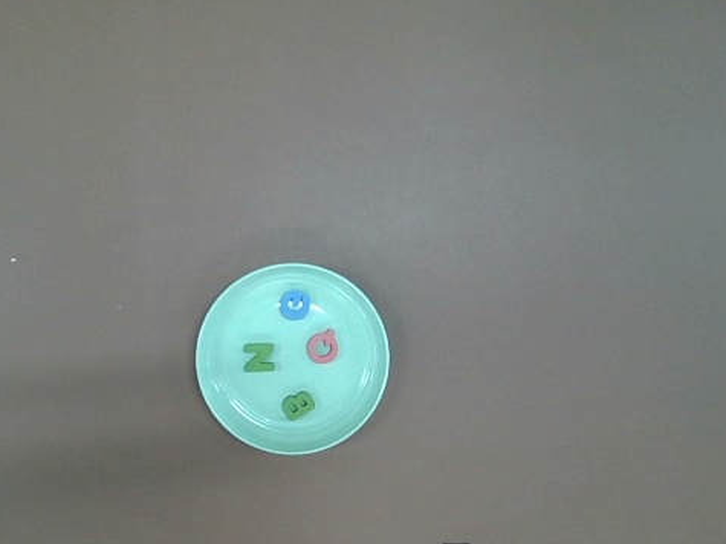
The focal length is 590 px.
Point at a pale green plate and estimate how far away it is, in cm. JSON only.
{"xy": [294, 356], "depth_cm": 62.7}
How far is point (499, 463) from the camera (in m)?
0.647
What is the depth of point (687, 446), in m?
0.650
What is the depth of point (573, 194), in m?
0.615
